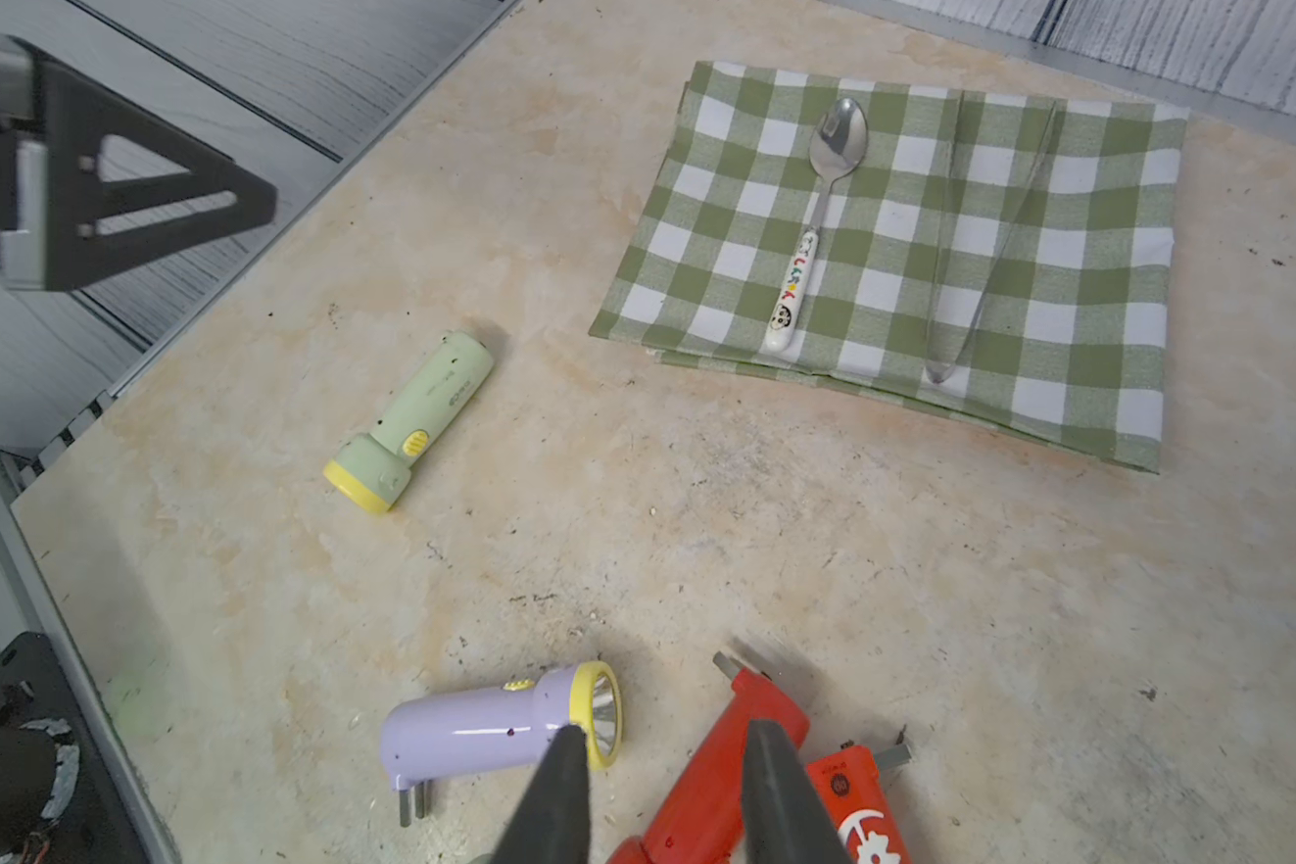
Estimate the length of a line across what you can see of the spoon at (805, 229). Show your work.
Physical span ≈ 16.2 cm
Edges: (764, 337), (855, 102)
Span in the image = √((855 - 764)² + (337 - 102)²) = 252 px
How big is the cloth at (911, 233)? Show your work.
Physical span ≈ 30.9 cm
Edges: (657, 176), (1166, 290)
Span in the image = √((1166 - 657)² + (290 - 176)²) = 522 px
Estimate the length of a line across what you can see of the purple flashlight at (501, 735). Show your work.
Physical span ≈ 12.3 cm
Edges: (386, 769), (620, 701)
Span in the image = √((620 - 386)² + (769 - 701)²) = 244 px
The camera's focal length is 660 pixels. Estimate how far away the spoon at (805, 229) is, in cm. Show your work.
Distance = focal length × physical span / span in the image = 660 × 16.2 / 252 = 42.4 cm
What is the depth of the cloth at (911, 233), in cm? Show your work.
Distance = focal length × physical span / span in the image = 660 × 30.9 / 522 = 39.1 cm
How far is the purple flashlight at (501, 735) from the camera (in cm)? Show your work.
Distance = focal length × physical span / span in the image = 660 × 12.3 / 244 = 33.3 cm
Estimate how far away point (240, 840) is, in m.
0.36
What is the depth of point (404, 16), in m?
0.62
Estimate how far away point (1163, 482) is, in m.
0.33
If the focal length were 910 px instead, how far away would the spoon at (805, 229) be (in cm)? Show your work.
Distance = focal length × physical span / span in the image = 910 × 16.2 / 252 = 58.5 cm
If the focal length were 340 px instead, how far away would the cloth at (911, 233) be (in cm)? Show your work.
Distance = focal length × physical span / span in the image = 340 × 30.9 / 522 = 20.1 cm
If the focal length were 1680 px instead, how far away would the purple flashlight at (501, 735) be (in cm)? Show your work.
Distance = focal length × physical span / span in the image = 1680 × 12.3 / 244 = 84.7 cm
